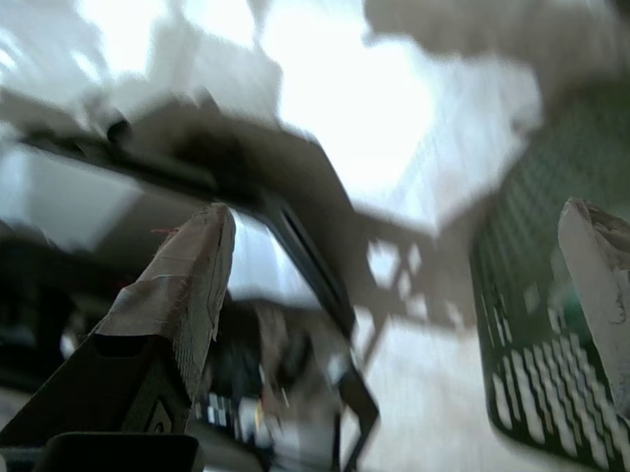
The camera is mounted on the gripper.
camera to the surface at 274,31 distance pls
I need it in inches. A rough figure will do.

23 in, roughly.

Tell me the distance from the viewpoint to the surface at 296,72. I need it in inches. A rough figure will do.

The depth is 24 in.

Tell me the distance from the viewpoint to the surface at 310,38. I need it in inches. A rough figure will do.

I'd say 23 in.

Can you tell how far the surface at 155,22 is from the camera in inches? A rough figure will do.

Roughly 24 in from the viewpoint.

Taking depth into account, what's the distance between the surface at 296,72 and the surface at 274,31 in inches? A rough figure will do.

Somewhere around 2 in.

I want to know how far the surface at 402,41 is from the camera. I need it in inches. A rough figure will do.

Its depth is about 23 in.

Using depth, how far is the surface at 402,41 from the surface at 310,38 in inches? A rough figure will do.

About 5 in, straight-line.

